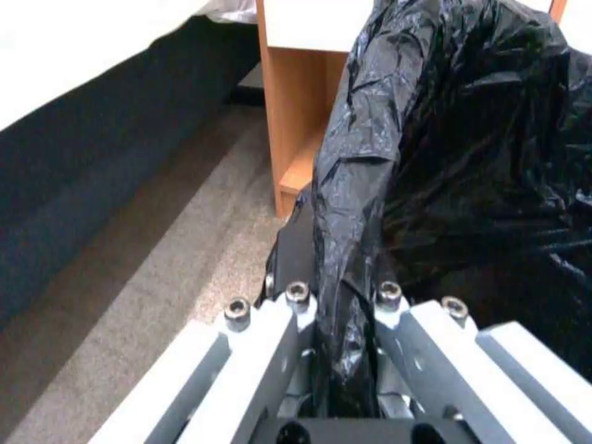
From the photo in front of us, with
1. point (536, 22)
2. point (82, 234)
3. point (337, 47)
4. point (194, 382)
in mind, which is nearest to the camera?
point (194, 382)

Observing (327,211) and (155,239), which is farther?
(155,239)

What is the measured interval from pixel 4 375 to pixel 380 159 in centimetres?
66.1

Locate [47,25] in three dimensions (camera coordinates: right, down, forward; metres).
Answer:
(-0.201, -0.122, 0.239)

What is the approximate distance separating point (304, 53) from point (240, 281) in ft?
1.263

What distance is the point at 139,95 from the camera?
41.4cm

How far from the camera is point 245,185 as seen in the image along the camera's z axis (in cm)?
75.4

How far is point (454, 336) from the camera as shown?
7.2 cm

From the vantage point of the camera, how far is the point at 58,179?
0.333 metres

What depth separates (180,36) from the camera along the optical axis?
1.532 feet

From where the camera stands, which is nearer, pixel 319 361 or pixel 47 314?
pixel 319 361

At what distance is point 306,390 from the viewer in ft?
0.320

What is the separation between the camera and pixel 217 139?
2.965 feet

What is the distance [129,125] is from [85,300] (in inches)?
12.39

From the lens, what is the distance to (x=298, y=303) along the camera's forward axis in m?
0.093

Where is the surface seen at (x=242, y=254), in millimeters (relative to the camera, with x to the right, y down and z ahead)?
(-112, 44, 612)

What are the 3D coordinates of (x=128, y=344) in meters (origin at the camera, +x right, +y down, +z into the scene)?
(-0.287, 0.150, 0.507)

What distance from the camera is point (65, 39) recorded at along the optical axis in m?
0.254

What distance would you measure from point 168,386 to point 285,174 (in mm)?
597

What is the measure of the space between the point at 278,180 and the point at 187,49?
25.0 cm

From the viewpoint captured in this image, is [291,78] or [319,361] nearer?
[319,361]

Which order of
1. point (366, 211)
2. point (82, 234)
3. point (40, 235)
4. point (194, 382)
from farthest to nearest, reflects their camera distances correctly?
point (82, 234) > point (40, 235) > point (366, 211) > point (194, 382)

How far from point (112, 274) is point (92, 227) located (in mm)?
248
